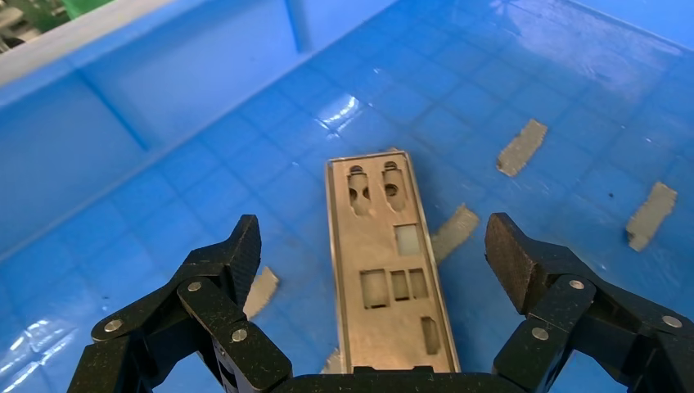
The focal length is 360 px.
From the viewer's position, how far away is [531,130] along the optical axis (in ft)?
0.703

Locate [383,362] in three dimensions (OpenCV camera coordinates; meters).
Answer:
(0.014, 0.065, 0.143)

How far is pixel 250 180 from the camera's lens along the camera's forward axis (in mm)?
203

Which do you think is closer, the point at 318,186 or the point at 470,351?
the point at 470,351

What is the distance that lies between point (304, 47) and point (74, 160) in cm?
15.3

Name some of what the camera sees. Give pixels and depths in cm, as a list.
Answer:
- top plate (394, 271): 16.2 cm

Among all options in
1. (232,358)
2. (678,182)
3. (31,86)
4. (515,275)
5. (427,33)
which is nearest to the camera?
(232,358)

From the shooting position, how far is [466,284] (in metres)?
0.170

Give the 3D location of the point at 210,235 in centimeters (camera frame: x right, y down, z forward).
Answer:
(-7.2, 1.8, 18.7)

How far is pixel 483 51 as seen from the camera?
0.827 feet

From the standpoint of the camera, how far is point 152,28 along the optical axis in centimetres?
17.2

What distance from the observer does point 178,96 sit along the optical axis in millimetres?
201

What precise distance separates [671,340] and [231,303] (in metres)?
0.110

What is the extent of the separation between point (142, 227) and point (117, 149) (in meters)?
0.045

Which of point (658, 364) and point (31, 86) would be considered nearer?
point (658, 364)

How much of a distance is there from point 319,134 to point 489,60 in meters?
0.132

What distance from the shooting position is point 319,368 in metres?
0.153

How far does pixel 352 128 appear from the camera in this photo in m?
0.220
